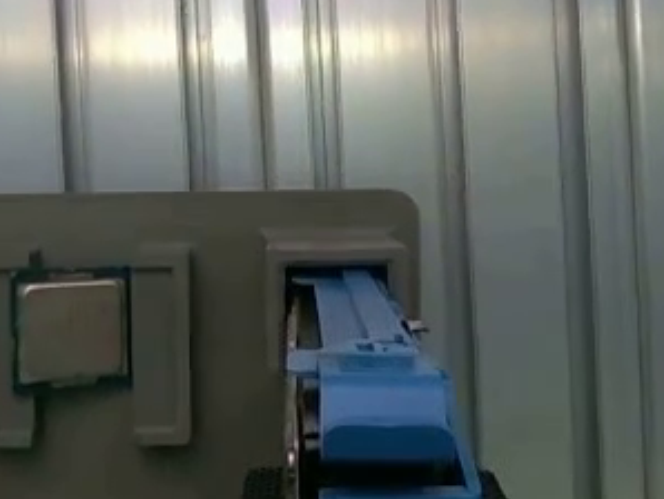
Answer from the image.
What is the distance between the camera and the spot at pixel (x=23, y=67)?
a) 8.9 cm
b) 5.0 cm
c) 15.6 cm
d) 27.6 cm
d
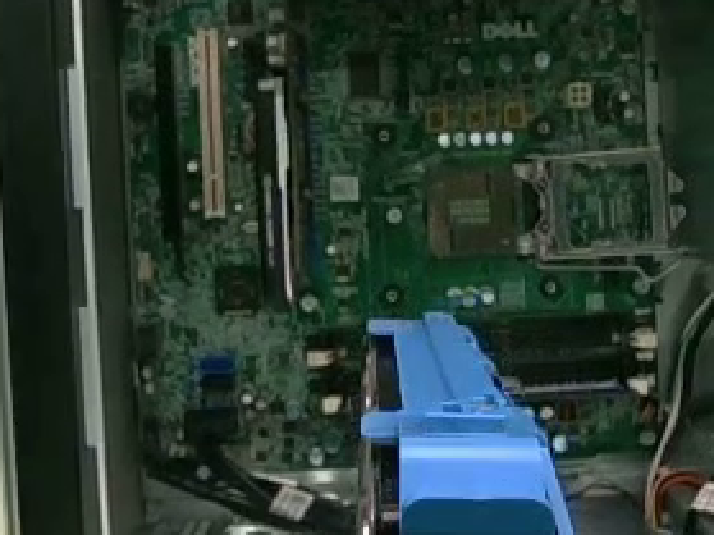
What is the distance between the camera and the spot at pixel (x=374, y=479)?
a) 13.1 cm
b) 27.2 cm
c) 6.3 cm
a
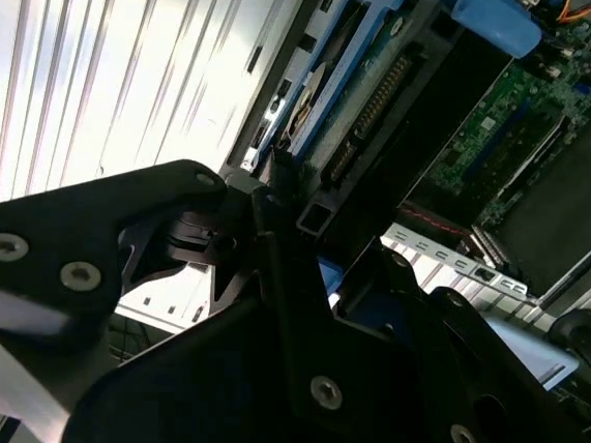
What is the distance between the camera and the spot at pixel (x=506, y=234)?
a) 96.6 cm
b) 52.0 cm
b
